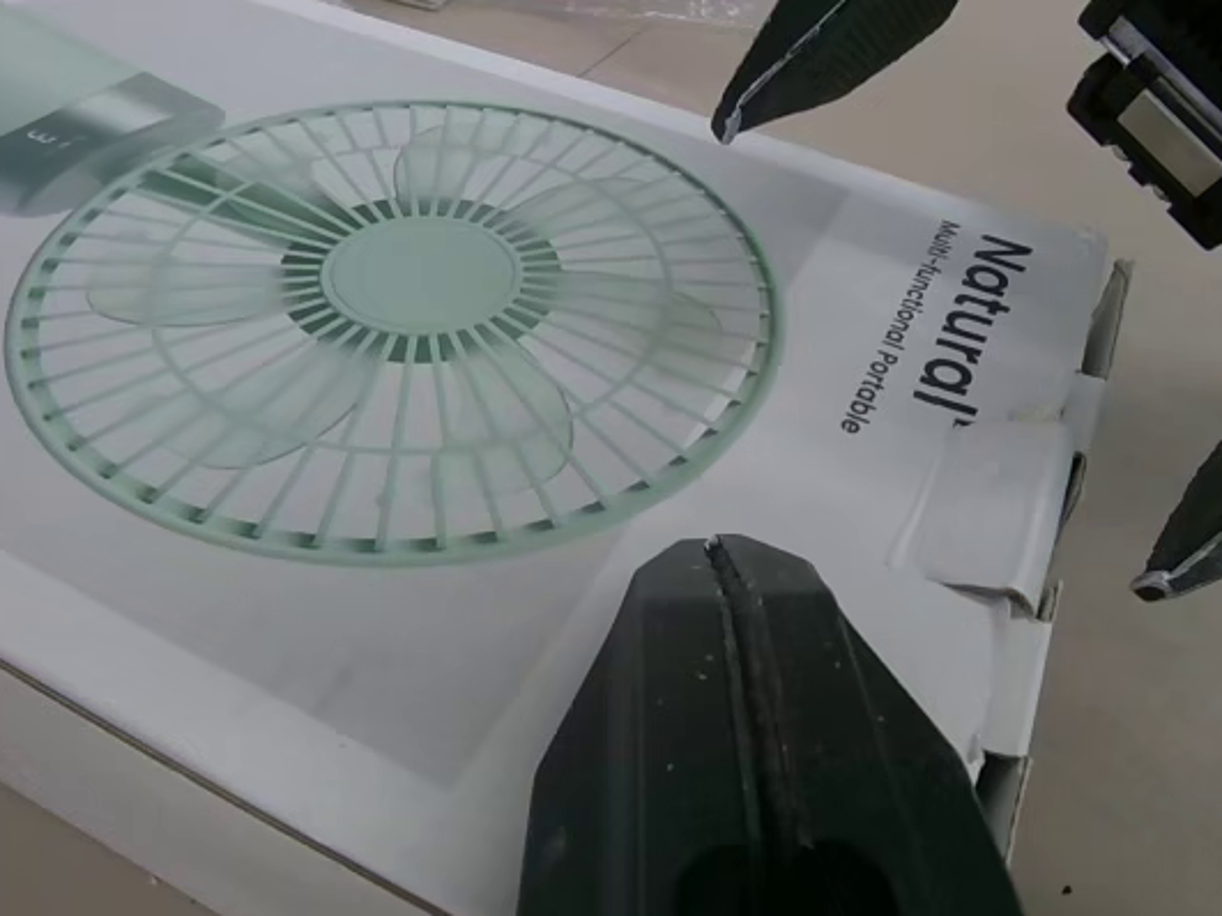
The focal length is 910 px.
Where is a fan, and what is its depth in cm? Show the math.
Pixel: (383, 334)
Opposite edges: (8, 333), (776, 333)
Apparent size = 776 - 8 = 768 px
Actual size: about 10.8 cm
Distance from the camera = focal length * actual size / apparent size = 910 * 10.8 / 768 = 12.8 cm
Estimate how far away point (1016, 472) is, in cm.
12.0
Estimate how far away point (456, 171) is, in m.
0.156
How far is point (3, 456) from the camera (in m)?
0.110
